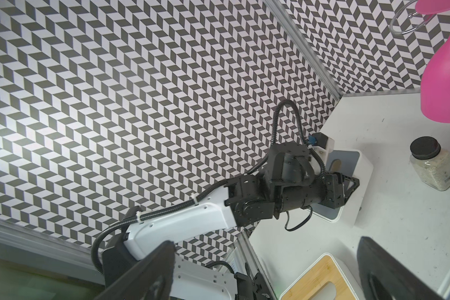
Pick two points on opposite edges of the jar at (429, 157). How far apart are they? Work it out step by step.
Actual size ≈ 10.8 cm
Opposite edges: (417, 138), (449, 186)
Apparent size = √((449 - 417)² + (186 - 138)²) = 58 px
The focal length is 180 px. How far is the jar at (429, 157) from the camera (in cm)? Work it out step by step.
Distance from the camera = focal length × actual size / apparent size = 180 × 10.8 / 58 = 33.5 cm
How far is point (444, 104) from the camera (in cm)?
26.8
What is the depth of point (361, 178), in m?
0.459
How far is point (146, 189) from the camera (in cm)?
63.4
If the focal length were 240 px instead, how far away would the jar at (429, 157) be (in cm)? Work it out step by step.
Distance from the camera = focal length × actual size / apparent size = 240 × 10.8 / 58 = 44.7 cm
